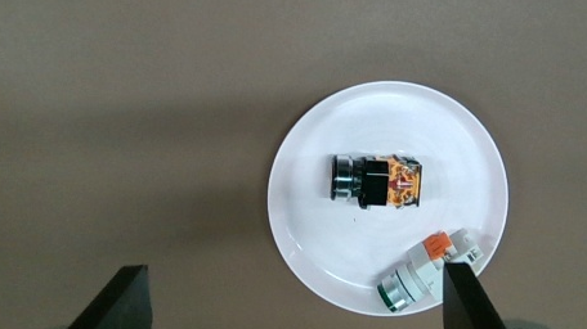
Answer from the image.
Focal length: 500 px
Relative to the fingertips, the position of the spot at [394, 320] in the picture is lower.
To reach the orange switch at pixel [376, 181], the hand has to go right.
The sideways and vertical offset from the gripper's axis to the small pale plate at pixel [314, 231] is 0.2 cm to the right and 7.9 cm down.
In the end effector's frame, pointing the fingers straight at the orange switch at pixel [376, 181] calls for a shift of 4.8 cm to the right and 3.0 cm down.
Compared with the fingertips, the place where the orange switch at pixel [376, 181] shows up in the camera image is higher.
